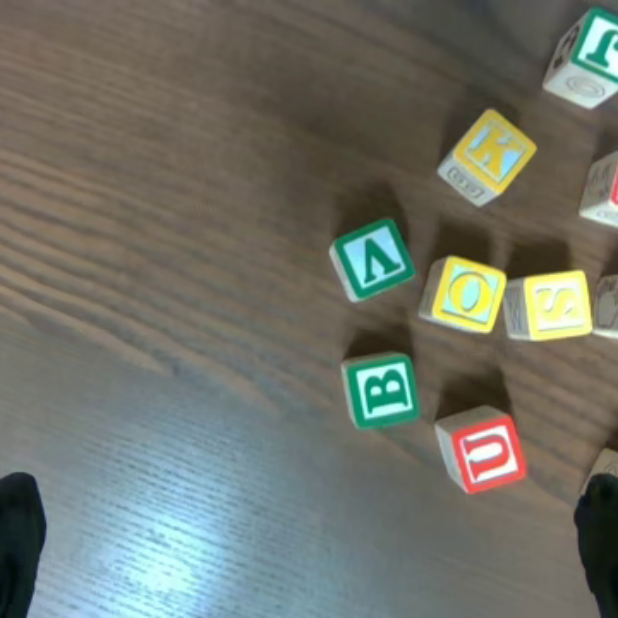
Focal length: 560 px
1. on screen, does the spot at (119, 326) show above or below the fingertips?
above
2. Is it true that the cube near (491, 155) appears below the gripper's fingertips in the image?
no
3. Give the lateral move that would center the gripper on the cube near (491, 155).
right by 0.087 m
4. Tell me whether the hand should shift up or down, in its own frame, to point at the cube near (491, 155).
up
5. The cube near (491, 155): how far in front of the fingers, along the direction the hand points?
about 0.196 m
